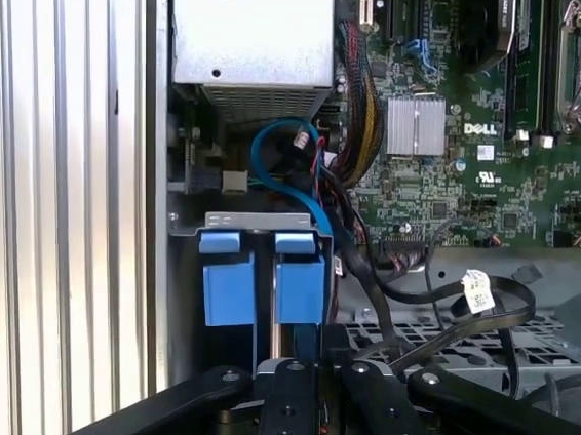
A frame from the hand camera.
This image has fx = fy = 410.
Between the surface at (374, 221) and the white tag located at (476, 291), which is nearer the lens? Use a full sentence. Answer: Looking at the white tag located at (476, 291) and the surface at (374, 221), what sits nearer the lens is the white tag located at (476, 291).
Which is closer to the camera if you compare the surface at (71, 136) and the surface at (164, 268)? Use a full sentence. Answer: Depth-wise, of the surface at (71, 136) and the surface at (164, 268), the nearer is the surface at (164, 268).
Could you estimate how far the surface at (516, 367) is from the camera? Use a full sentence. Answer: The z-distance from the camera to the surface at (516, 367) is 23.9 centimeters.
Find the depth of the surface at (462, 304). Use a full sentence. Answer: The distance from the camera to the surface at (462, 304) comes out to 29.3 centimeters.
